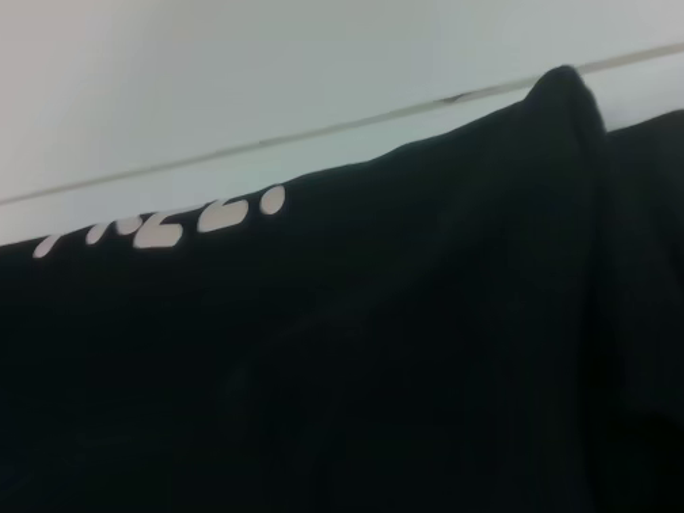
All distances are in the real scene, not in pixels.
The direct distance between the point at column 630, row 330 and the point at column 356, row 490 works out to 4.1 inches.
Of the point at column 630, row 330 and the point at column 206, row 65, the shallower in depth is the point at column 630, row 330.
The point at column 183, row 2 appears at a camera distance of 25.0 inches.
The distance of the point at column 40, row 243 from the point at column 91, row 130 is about 4.8 inches.
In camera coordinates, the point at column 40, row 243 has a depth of 19.0 inches.
